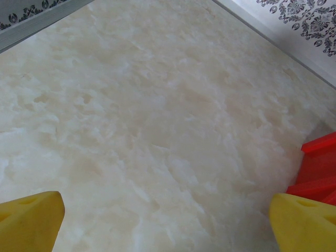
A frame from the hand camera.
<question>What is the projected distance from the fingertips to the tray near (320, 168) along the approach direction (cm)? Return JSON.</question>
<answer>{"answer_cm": 15.5}</answer>
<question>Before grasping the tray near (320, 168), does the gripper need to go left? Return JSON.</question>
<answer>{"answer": false}</answer>
